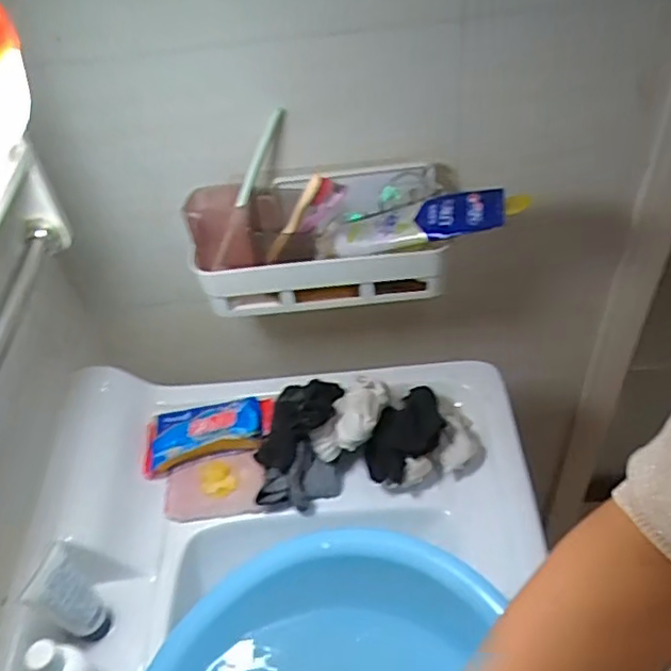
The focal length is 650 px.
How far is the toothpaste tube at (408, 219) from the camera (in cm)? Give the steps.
Edge pixels: (333, 243), (505, 205)
True span ≈ 16.7 cm
Span in pixels = √((505 - 333)² + (243 - 205)²) = 176 px
Distance = focal length · true span / span in pixels = 650 · 16.7 / 176 = 61.7 cm
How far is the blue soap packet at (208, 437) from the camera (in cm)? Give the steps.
Edge pixels: (146, 449), (272, 413)
True span ≈ 14.6 cm
Span in pixels = √((272 - 146)² + (449 - 413)²) = 131 px
Distance = focal length · true span / span in pixels = 650 · 14.6 / 131 = 72.4 cm
